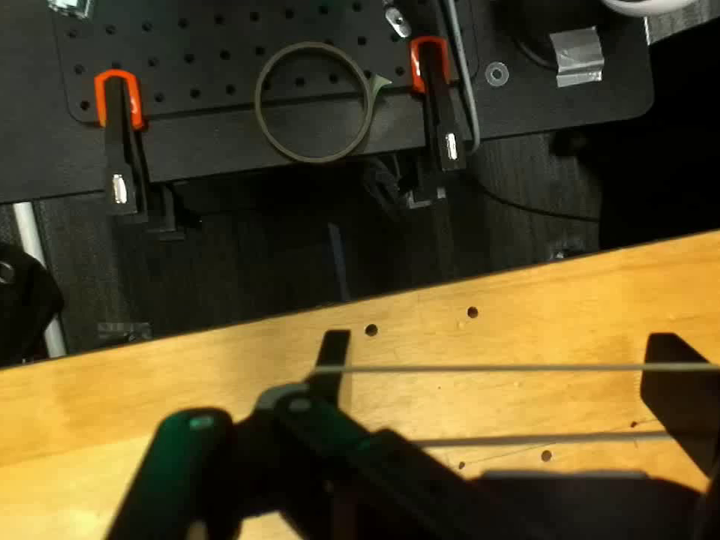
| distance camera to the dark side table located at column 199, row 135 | 15.4 inches |
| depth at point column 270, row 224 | 44.5 inches |
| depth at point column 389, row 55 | 15.4 inches |
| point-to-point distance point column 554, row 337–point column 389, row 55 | 9.6 inches |
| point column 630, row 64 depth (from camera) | 16.2 inches |
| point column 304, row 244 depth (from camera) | 44.8 inches |
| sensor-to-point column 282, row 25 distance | 15.3 inches |
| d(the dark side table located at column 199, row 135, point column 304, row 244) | 29.4 inches |
